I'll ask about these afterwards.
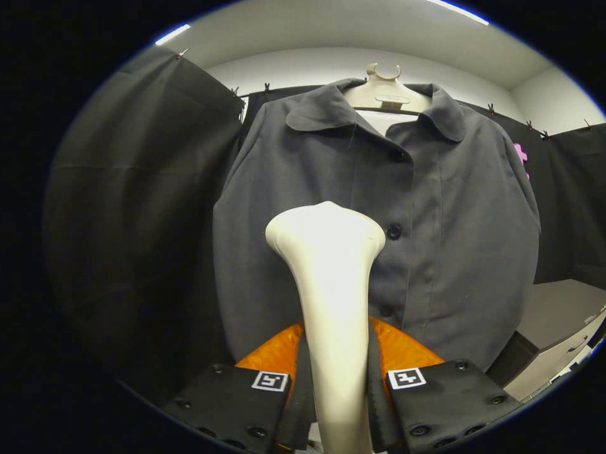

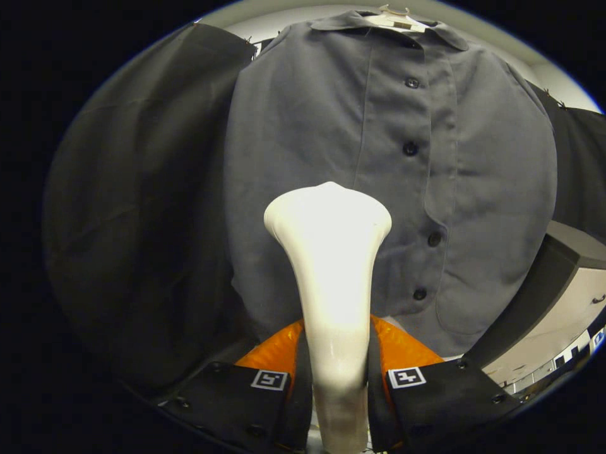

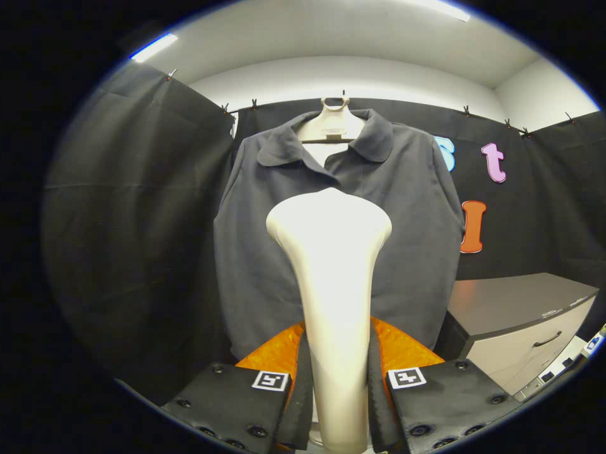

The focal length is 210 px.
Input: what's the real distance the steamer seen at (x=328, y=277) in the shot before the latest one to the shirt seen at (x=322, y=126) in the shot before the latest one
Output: 18.3 cm or so.
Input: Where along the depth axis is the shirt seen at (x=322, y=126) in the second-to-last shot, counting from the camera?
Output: I'd estimate 20.2 cm.
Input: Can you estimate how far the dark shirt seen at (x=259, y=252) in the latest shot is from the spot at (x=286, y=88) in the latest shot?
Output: Around 157.2 cm, point to point.
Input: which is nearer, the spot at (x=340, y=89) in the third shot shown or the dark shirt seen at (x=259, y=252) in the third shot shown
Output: The dark shirt seen at (x=259, y=252) in the third shot shown, it seems.
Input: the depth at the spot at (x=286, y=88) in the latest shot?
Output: Estimated at 125.8 cm.
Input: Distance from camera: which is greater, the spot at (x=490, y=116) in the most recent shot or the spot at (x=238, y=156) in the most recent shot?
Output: The spot at (x=490, y=116) in the most recent shot is farther.
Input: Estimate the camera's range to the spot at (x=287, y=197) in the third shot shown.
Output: 35.3 cm or so.
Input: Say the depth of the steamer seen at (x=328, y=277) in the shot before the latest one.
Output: Its depth is about 11.2 cm.
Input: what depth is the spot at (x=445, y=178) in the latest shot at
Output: It's about 30.1 cm away.
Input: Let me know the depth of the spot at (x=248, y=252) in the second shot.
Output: It's roughly 24.3 cm from the lens.
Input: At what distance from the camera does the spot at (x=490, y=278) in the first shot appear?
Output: The spot at (x=490, y=278) in the first shot sits about 16.9 cm away.
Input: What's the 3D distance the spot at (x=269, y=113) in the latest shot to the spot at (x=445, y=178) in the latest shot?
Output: About 124.1 cm, straight-line.
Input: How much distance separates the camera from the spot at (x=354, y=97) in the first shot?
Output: Somewhere near 25.3 cm.
